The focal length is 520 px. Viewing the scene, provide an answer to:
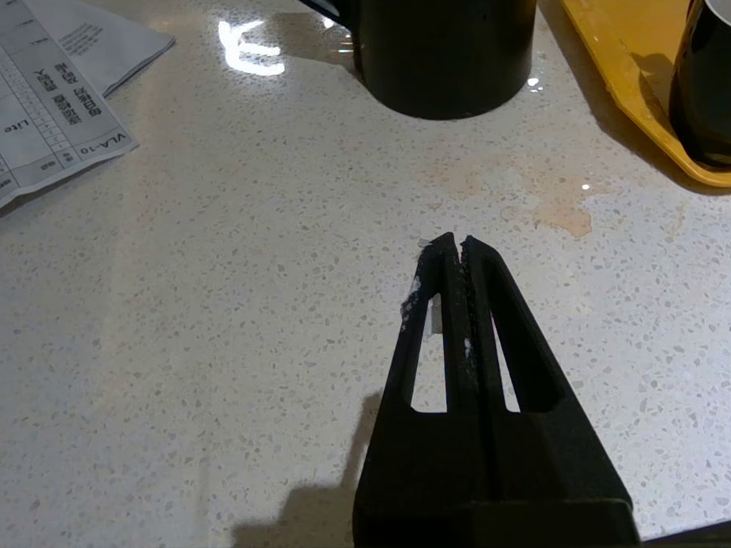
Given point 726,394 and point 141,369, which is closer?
point 726,394

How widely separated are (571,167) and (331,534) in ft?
0.88

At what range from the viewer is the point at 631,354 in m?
0.27

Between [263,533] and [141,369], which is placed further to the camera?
[141,369]

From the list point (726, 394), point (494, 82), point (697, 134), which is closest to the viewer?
point (726, 394)

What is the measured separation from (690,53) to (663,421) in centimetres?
21.0

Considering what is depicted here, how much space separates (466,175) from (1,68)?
40.3 centimetres

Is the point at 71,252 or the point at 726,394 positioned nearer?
the point at 726,394

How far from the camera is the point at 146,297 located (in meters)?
0.34

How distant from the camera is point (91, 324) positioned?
1.086 ft

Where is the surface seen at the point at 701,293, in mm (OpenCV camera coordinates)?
(196, 11, 281)

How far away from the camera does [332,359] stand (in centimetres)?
29.4

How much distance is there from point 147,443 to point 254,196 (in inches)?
6.71

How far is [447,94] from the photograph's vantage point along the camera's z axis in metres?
0.36

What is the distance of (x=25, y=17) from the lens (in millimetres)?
483

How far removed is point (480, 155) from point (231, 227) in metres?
0.18

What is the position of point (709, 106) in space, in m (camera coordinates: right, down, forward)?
(0.200, -0.097, 0.280)

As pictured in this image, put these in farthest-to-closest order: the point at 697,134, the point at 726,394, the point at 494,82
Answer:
1. the point at 494,82
2. the point at 697,134
3. the point at 726,394

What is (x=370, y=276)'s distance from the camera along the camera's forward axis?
318 millimetres

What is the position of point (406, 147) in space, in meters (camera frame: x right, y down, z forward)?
(0.030, -0.092, 0.371)

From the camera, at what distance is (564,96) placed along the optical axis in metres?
0.38

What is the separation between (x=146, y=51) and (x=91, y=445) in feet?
1.07

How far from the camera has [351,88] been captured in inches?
16.26
